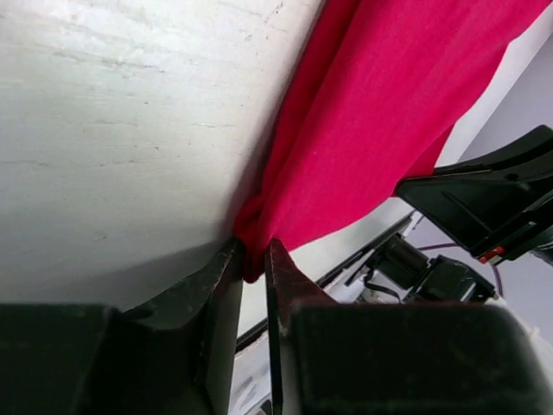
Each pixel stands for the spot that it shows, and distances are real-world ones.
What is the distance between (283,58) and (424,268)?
0.494 m

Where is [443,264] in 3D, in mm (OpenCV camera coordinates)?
(233, 79, 523)

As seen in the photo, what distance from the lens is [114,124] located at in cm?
7.2

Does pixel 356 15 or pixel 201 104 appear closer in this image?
pixel 201 104

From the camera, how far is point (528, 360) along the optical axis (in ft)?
0.109

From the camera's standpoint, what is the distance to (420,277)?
526mm

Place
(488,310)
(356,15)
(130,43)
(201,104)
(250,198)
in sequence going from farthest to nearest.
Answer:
(250,198) → (356,15) → (201,104) → (130,43) → (488,310)

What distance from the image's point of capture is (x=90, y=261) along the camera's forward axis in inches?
3.60

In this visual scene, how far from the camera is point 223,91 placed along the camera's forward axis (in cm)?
9.0

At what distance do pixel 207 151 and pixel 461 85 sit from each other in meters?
0.196

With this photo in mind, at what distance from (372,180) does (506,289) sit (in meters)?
0.677

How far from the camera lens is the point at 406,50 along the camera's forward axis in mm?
147

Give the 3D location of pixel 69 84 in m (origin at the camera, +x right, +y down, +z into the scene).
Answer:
(-0.035, -0.021, 0.061)

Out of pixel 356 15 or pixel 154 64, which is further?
pixel 356 15

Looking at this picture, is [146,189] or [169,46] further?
[146,189]

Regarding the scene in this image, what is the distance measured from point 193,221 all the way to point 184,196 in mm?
14

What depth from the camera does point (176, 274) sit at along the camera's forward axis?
13.0 centimetres

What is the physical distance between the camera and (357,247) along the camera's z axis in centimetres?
41.7

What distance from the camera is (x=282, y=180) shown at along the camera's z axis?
0.131 meters

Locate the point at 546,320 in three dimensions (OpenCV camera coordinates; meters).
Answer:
(0.511, 0.215, 0.713)

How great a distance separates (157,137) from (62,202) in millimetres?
24

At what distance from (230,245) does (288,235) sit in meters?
0.048

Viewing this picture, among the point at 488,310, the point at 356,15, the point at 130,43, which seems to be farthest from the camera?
the point at 356,15
